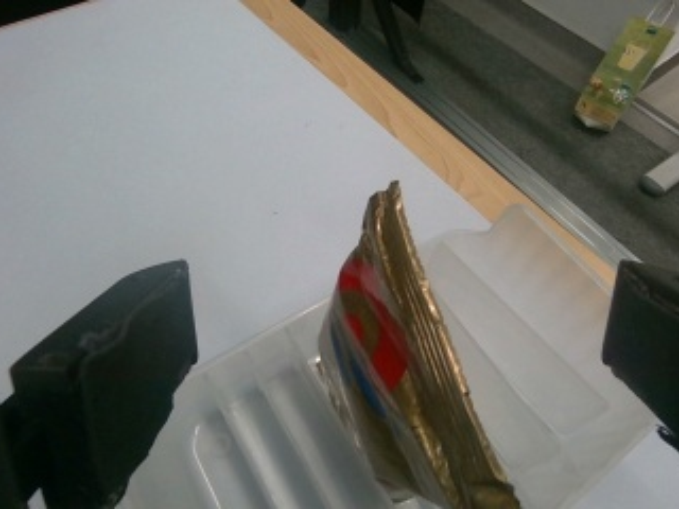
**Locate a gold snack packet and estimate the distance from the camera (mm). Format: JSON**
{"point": [410, 372], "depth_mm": 117}

